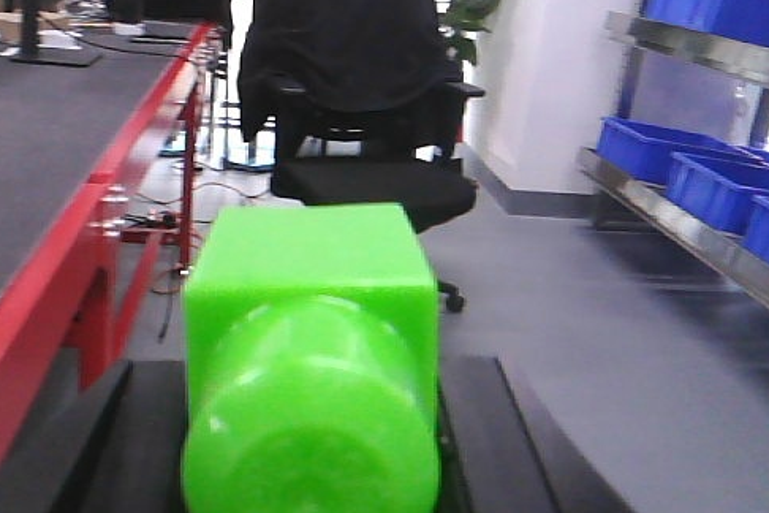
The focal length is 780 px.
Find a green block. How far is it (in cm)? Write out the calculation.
Pixel: (309, 474)
Edges: (190, 402), (435, 402)
Size in pixels = 435 - 190 = 245 px
Real size: about 2.8 cm
Distance = focal length * real size / size in pixels = 780 * 2.8 / 245 = 8.9 cm
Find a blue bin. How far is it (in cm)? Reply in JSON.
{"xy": [714, 189], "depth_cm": 226.6}
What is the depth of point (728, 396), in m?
2.045
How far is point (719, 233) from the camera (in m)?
2.199
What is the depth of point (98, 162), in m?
1.130
